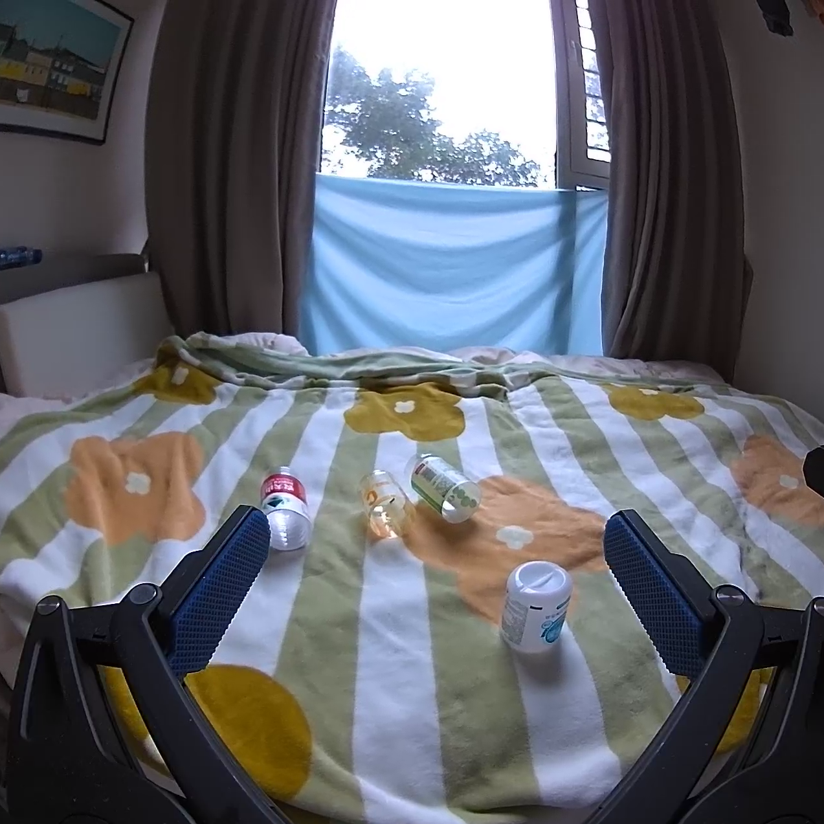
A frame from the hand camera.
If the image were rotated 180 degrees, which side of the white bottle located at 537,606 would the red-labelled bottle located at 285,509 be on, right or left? right
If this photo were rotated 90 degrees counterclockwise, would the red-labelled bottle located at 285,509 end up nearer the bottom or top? bottom
